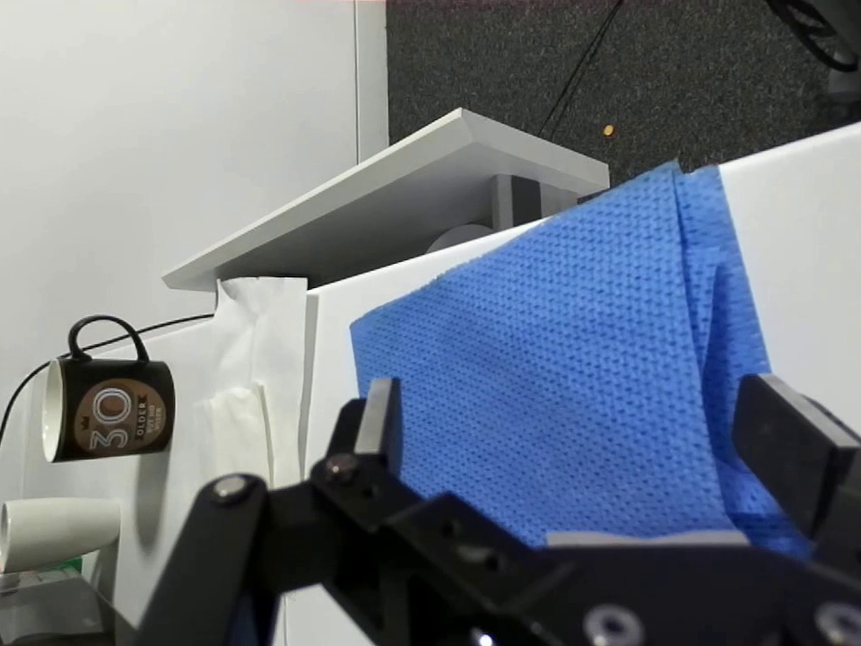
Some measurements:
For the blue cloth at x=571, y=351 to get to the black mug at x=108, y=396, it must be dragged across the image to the left.
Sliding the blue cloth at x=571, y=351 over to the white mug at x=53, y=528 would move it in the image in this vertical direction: down.
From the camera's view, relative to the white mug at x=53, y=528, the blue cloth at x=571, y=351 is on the right.
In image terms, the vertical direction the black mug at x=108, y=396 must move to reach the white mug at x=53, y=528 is down.
